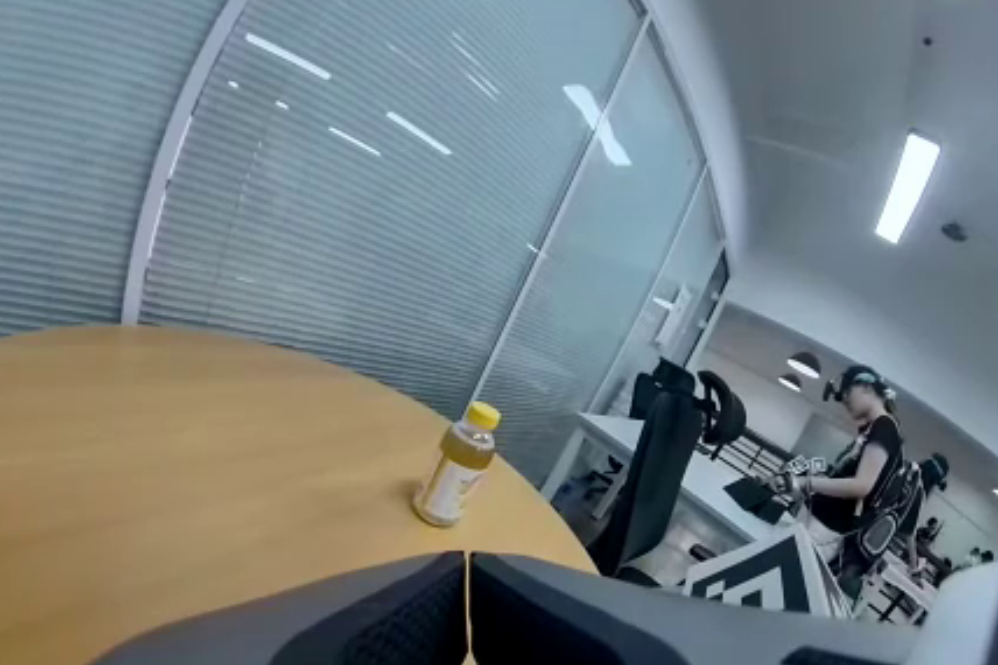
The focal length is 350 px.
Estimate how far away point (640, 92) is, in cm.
110.2
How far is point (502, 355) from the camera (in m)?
1.363
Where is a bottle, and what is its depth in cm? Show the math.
Position in the image: (439, 500)
Opposite edges: (430, 521), (489, 404)
Span in the image = √((489 − 430)² + (521 − 404)²) = 131 px
Actual span ≈ 17.0 cm
Distance from the camera = focal length × actual span / span in the image = 350 × 17.0 / 131 = 45.4 cm
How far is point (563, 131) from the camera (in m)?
0.998
